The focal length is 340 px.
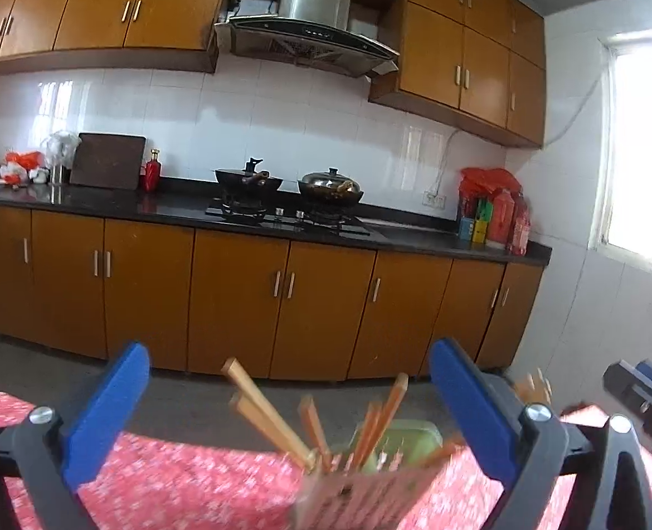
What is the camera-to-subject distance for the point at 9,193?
1053 millimetres

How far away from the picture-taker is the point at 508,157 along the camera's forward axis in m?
2.121

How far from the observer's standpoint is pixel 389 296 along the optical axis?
1532 mm

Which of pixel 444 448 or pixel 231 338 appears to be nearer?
pixel 444 448

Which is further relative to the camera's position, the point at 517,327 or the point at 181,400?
the point at 517,327

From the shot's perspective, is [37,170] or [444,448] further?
[37,170]

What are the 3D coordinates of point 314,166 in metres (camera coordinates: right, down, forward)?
(-0.058, -0.540, 1.837)

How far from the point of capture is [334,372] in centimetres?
159.6

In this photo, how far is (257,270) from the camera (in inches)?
52.75

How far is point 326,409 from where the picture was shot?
4.772ft

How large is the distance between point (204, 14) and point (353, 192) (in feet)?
3.548

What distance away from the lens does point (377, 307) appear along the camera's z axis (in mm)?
1532

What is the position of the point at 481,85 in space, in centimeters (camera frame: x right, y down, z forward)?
(89.2, -97.0, 157.2)

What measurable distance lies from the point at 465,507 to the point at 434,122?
2.057m

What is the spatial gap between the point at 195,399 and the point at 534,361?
6.188 ft

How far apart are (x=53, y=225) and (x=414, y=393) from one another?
187.7 centimetres

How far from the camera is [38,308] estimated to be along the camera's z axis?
1128mm

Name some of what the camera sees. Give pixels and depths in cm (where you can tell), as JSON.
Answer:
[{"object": "red tablecloth", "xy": [192, 514], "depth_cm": 28.6}, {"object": "blurred holder", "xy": [359, 497], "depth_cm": 27.2}, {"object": "chopsticks", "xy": [273, 417]}]
